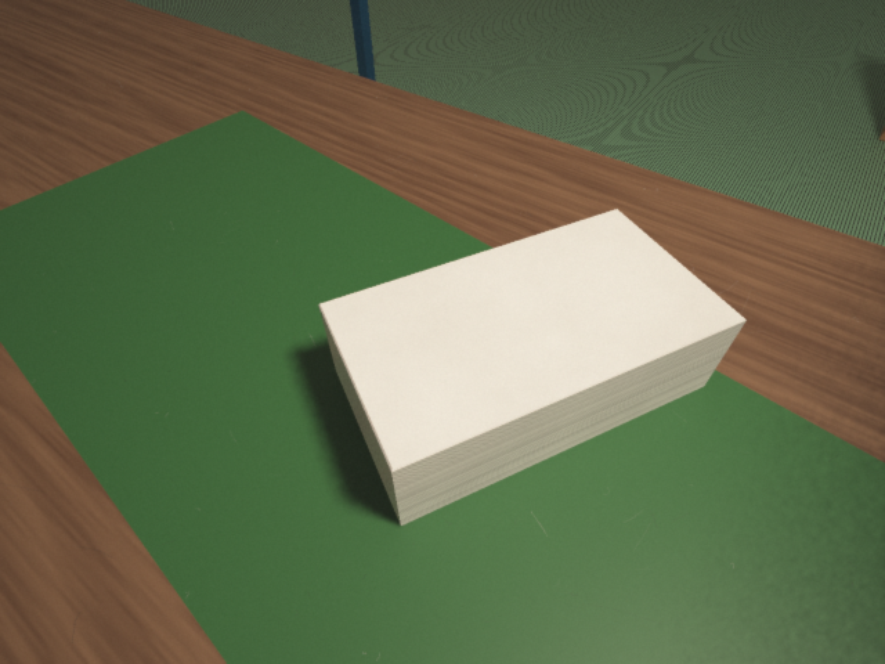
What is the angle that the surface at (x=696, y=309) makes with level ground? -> 0 degrees
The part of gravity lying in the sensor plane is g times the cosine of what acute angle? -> 49 degrees
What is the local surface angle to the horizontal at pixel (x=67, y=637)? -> 0 degrees
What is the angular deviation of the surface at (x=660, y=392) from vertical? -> 0 degrees
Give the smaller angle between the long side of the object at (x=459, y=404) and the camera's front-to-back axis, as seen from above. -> 65 degrees
